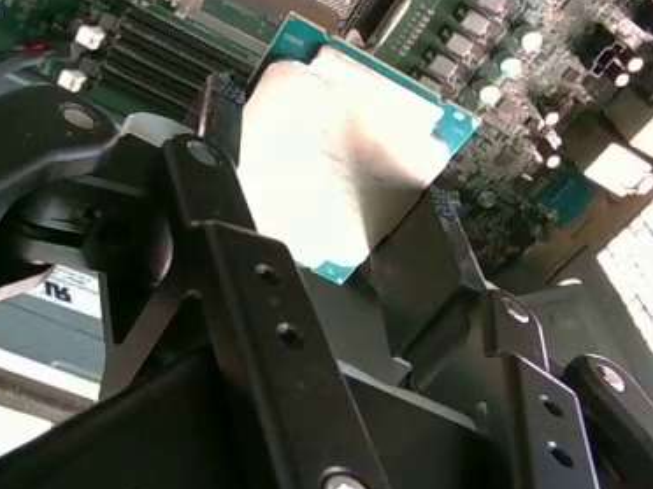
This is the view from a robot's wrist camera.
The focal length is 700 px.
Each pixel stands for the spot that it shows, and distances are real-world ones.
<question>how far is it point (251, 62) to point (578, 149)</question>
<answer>~0.141 m</answer>
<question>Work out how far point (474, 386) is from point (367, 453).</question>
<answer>~0.045 m</answer>
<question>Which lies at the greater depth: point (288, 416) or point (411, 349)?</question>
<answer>point (411, 349)</answer>
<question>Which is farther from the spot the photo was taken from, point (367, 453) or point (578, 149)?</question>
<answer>point (578, 149)</answer>
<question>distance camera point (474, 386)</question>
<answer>~0.112 m</answer>
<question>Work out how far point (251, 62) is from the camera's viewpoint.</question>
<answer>~0.278 m</answer>
